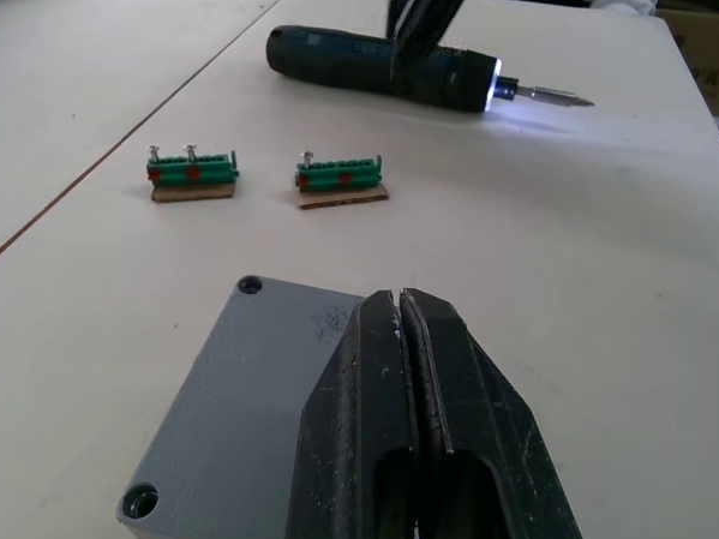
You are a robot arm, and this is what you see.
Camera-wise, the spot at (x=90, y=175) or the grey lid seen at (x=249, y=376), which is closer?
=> grey lid seen at (x=249, y=376)
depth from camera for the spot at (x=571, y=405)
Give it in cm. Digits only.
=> 19.0
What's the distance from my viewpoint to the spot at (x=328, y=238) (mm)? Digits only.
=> 248
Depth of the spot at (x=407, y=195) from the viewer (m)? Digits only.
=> 0.276
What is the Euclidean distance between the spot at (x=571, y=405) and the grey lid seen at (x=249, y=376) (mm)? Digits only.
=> 132
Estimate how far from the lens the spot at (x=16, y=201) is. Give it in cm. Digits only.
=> 25.7
